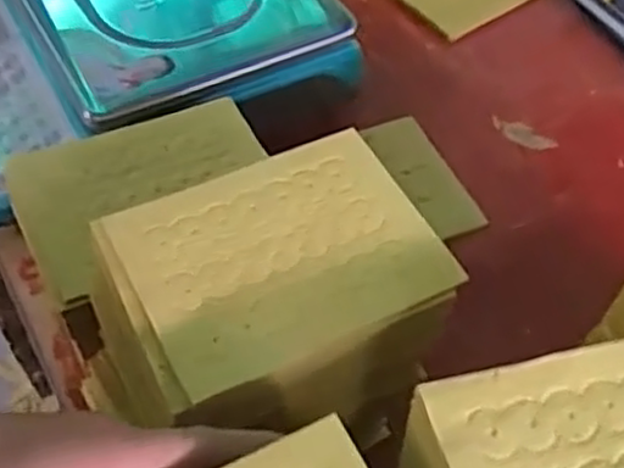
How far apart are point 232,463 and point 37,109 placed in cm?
37.2

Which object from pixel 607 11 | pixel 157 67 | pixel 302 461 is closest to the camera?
pixel 302 461

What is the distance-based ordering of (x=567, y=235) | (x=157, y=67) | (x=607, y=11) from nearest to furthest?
(x=157, y=67)
(x=567, y=235)
(x=607, y=11)

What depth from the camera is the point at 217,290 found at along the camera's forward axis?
0.43 meters

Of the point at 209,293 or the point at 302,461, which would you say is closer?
the point at 302,461

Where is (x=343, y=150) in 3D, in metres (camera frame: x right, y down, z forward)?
(0.018, -0.048, 0.489)

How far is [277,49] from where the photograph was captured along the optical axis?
0.63 metres

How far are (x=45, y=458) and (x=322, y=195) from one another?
0.695ft

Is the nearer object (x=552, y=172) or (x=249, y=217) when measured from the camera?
(x=249, y=217)

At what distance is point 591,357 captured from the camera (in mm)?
378

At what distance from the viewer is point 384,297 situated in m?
0.44

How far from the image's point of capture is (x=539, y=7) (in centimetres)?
84.8

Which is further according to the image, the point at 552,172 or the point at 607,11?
the point at 607,11

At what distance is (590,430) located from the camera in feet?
1.18

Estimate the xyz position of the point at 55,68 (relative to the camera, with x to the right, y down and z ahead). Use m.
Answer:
(-0.187, -0.120, 0.607)

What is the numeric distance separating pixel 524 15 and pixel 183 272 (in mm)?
548

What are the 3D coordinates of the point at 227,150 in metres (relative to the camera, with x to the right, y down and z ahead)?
(-0.058, -0.057, 0.576)

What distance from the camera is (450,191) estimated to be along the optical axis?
698 mm

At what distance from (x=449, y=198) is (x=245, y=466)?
401 mm

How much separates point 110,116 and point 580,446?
375 mm

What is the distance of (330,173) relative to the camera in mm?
480

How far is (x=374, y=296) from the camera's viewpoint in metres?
0.44

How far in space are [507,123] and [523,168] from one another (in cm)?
4.8
